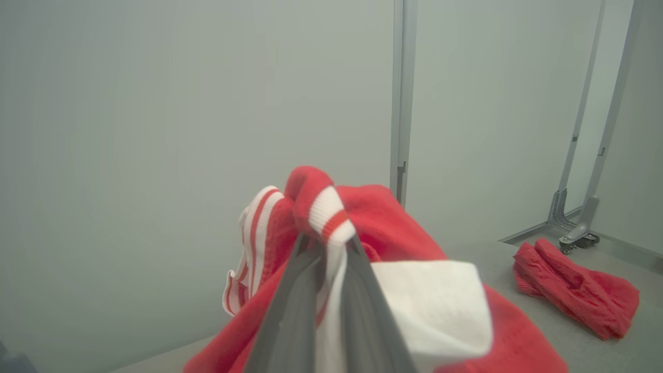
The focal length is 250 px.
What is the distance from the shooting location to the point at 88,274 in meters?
0.50

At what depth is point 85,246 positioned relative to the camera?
0.49 m

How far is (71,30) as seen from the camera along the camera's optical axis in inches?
15.18

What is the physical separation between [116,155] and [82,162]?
0.187ft

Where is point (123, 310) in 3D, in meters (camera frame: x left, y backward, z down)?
(0.471, -0.555, 0.256)

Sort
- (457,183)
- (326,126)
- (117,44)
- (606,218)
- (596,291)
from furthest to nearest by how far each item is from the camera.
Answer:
(606,218), (457,183), (326,126), (117,44), (596,291)

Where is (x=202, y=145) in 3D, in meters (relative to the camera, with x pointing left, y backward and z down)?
(0.267, -0.522, -0.106)

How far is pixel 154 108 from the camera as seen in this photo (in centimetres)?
46.9

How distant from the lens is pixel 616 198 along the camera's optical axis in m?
0.98

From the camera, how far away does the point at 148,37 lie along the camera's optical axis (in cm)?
43.2

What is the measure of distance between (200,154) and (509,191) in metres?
1.13

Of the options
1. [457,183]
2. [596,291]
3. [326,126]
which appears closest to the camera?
[596,291]

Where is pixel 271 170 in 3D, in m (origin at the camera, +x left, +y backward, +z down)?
(0.142, -0.599, -0.063)

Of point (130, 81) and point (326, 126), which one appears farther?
point (326, 126)

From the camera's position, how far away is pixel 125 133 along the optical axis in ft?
1.51

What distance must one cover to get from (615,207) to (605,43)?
659mm

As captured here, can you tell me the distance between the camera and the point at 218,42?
480 millimetres

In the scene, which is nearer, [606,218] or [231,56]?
[231,56]

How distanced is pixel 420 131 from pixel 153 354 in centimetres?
93.0

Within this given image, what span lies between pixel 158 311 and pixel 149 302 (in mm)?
34

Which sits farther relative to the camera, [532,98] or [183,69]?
[532,98]

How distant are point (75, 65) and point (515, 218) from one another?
147.2 centimetres

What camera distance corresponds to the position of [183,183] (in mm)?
528
